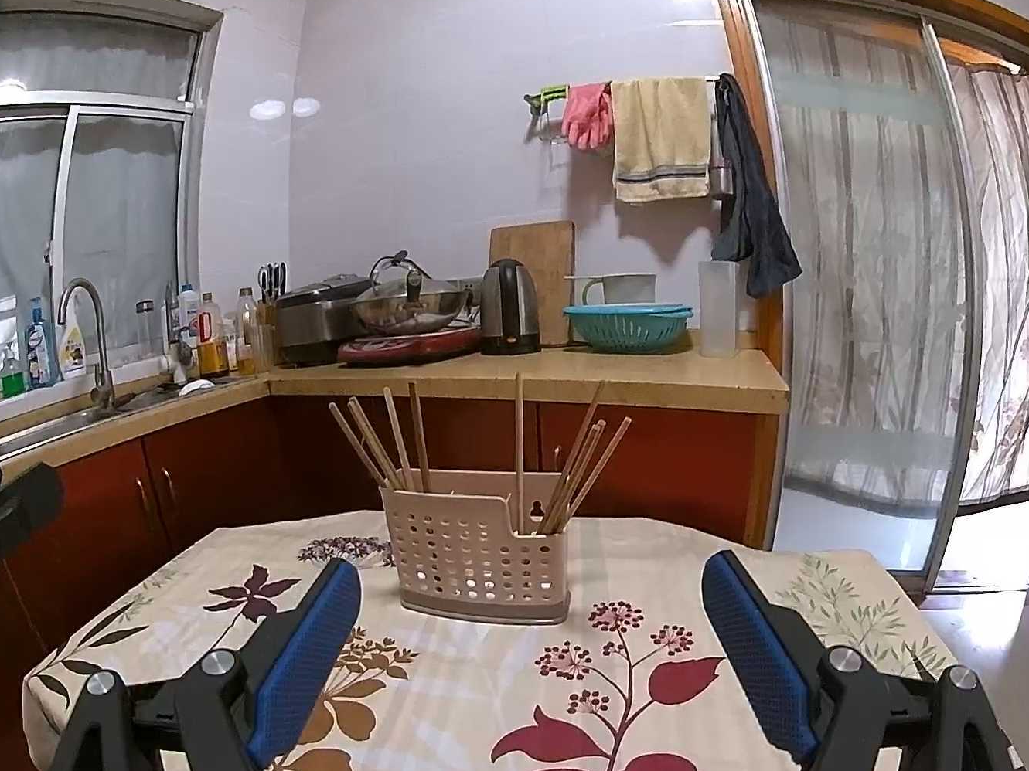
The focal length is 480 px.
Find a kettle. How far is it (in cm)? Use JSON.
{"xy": [509, 297], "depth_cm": 106.0}
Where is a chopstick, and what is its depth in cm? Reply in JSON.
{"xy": [407, 467], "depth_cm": 50.1}
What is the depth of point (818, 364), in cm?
127.8
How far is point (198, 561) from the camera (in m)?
0.566
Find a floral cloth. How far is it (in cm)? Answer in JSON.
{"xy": [587, 767], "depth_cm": 28.3}
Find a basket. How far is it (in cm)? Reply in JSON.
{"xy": [462, 565], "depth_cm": 45.3}
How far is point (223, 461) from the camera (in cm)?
94.4
